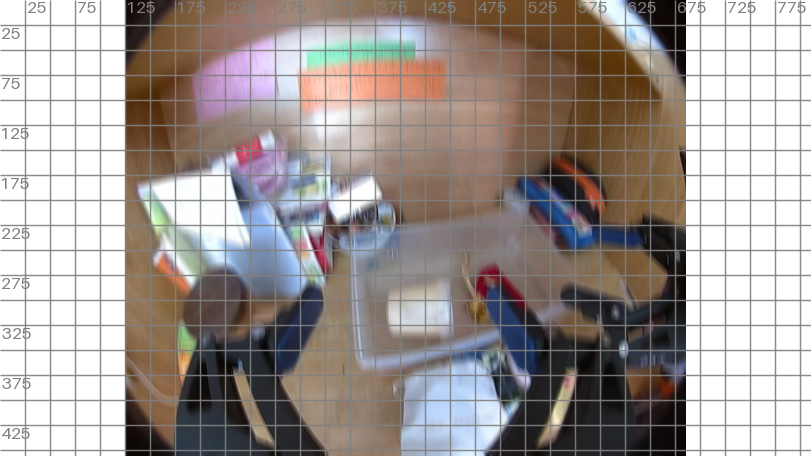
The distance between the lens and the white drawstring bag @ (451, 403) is 14.1 cm.
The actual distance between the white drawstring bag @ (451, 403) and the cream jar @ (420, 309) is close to 10.0 cm.
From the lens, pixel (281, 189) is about 22.0 cm away.
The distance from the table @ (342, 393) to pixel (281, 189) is 24.3 cm.
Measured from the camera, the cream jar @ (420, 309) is 19.7 cm away.
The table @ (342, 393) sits 17.9 cm from the camera.
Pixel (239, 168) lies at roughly 19.7 cm from the camera.
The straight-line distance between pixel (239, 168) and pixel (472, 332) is 35.1 cm.
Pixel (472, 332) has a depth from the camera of 23.6 cm.
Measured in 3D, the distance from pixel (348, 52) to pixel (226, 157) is 20.4 cm.
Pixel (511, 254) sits 32.7 cm from the camera.
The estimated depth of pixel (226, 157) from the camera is 18.3 cm.
